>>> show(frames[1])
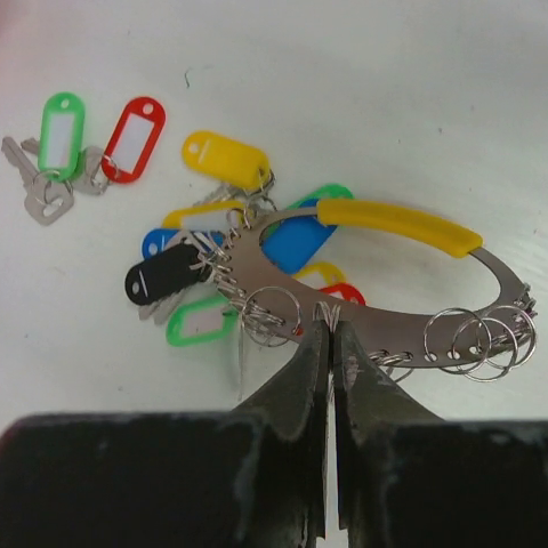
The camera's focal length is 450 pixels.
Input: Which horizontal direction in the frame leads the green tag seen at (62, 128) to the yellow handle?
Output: right
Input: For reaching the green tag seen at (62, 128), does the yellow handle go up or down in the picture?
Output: up
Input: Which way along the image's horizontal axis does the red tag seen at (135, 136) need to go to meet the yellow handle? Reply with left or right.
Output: right
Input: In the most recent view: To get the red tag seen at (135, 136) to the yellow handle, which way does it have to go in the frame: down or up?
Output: down
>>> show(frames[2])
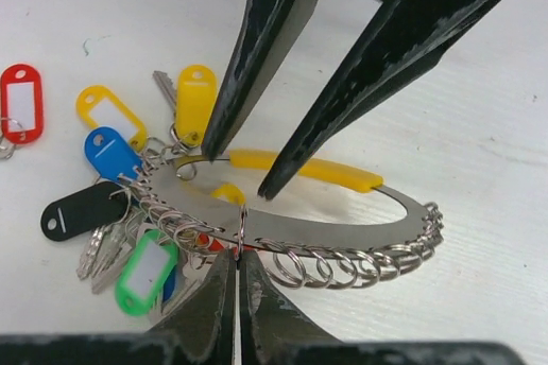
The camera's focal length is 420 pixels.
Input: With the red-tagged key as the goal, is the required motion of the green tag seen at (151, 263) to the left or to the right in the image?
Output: left
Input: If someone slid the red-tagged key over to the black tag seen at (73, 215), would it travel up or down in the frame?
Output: down
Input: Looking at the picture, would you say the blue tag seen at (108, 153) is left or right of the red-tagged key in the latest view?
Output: right
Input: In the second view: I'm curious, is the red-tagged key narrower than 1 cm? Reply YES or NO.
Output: NO
